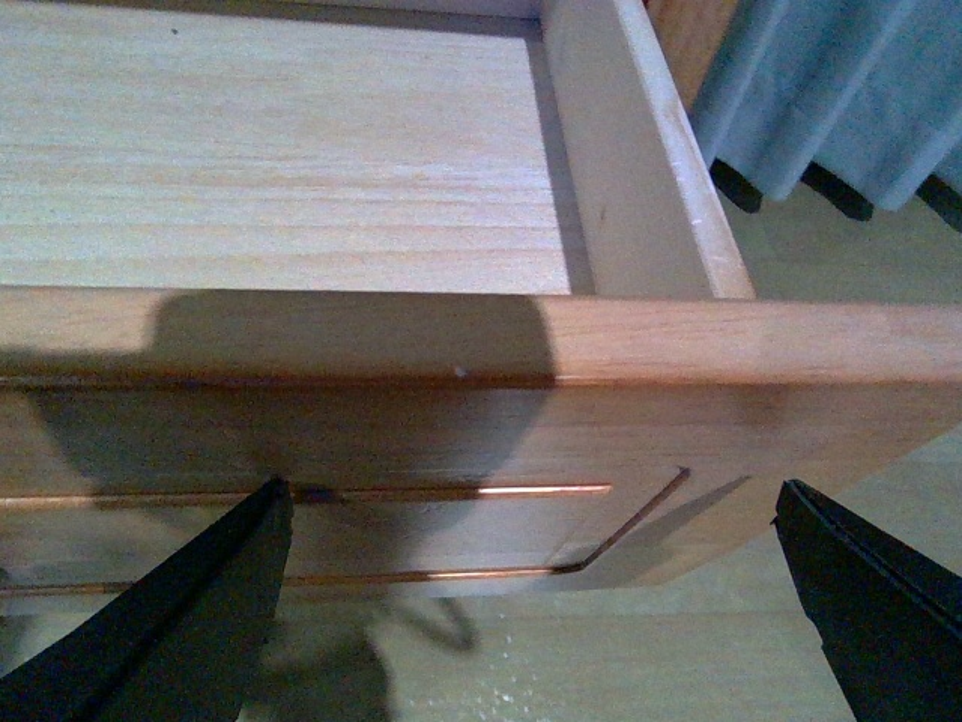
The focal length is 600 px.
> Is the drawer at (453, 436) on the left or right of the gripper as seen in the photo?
left
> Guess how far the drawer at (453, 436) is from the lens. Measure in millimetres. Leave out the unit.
88
